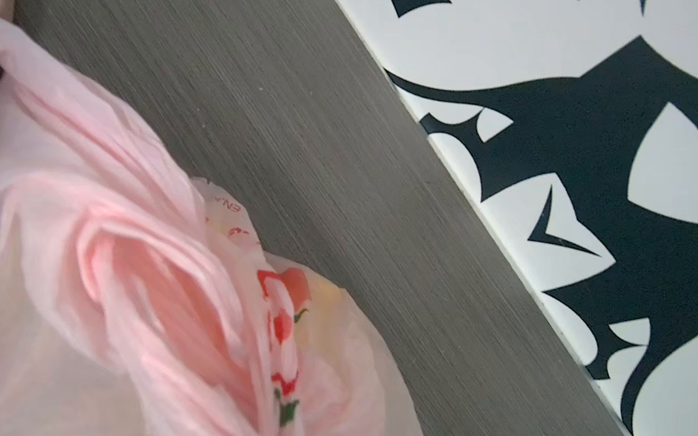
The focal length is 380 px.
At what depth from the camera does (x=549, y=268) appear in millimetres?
475

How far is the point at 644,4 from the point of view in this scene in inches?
13.85

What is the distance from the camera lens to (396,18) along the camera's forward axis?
46.9 cm

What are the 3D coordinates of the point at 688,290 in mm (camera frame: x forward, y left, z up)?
(406, -311, -67)

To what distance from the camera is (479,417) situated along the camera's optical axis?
0.360 m

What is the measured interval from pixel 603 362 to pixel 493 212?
20.4cm

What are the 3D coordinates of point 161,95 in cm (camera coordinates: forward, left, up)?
(30.5, 15.9, 9.6)

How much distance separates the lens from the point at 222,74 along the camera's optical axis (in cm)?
34.5

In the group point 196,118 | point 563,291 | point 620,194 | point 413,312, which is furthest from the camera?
point 563,291

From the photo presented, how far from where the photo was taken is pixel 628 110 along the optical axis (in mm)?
382

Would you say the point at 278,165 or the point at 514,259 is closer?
the point at 278,165

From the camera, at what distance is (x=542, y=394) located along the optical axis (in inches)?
16.26

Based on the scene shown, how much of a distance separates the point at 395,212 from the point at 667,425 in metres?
0.384

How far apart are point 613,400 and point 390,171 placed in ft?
1.236

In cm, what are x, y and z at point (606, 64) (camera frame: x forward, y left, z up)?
(37.9, -21.5, 12.1)

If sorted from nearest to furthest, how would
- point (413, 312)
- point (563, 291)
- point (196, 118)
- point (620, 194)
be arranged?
point (196, 118) < point (413, 312) < point (620, 194) < point (563, 291)

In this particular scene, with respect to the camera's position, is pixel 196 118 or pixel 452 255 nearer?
pixel 196 118

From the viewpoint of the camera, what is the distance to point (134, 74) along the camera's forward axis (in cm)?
29.9

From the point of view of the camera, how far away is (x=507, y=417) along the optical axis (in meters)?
0.378

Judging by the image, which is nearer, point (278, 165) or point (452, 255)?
point (278, 165)

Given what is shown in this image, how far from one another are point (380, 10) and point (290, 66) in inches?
5.91

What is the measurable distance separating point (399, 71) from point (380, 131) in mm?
107

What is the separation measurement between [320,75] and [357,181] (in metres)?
0.115
